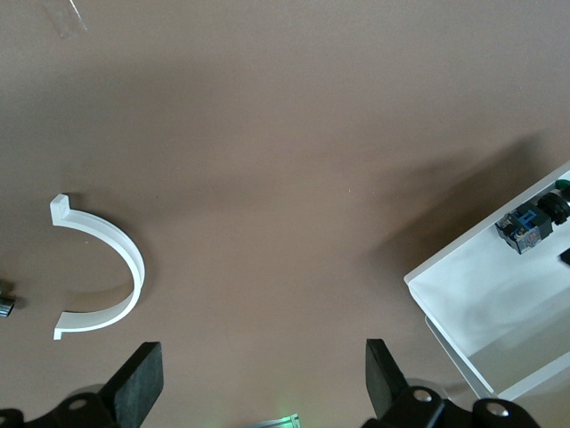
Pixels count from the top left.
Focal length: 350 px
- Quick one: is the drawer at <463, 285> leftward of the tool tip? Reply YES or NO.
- NO.
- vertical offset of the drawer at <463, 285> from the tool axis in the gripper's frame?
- Down by 63mm.
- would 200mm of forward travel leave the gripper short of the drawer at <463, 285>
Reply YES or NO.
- YES.
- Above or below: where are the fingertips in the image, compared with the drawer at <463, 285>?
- Below.
